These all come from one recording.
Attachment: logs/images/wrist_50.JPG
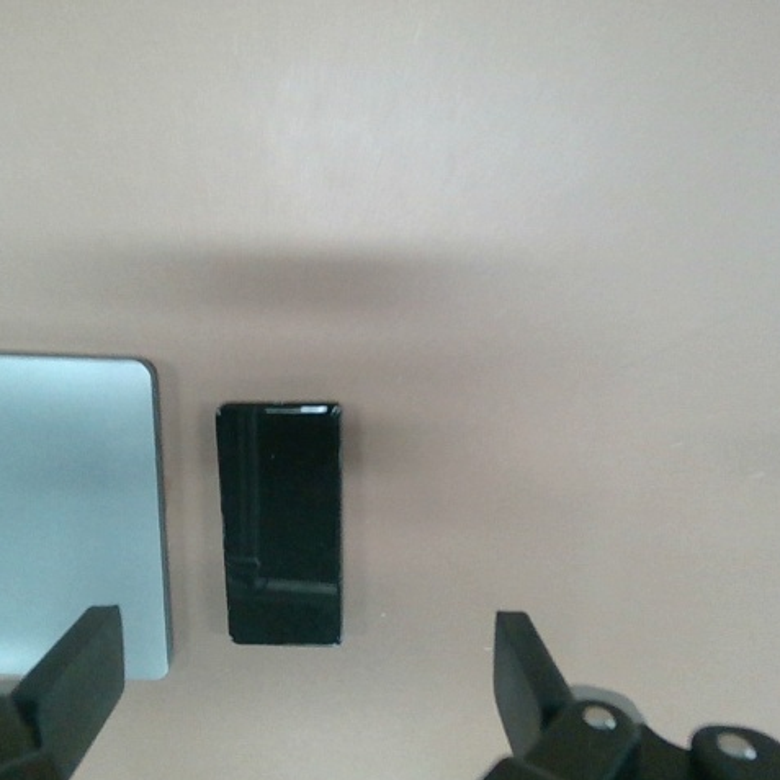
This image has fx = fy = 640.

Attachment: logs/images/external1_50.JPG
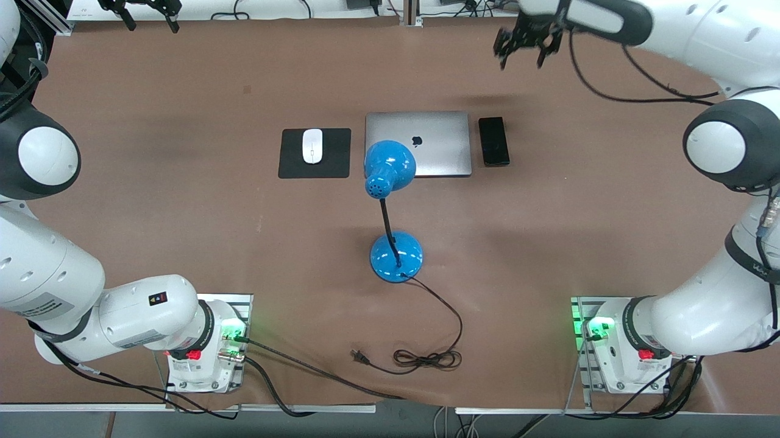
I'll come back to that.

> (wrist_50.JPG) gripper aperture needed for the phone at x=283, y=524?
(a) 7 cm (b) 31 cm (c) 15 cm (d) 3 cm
(a) 7 cm
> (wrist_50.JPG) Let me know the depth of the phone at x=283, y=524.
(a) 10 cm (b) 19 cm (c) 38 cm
(c) 38 cm
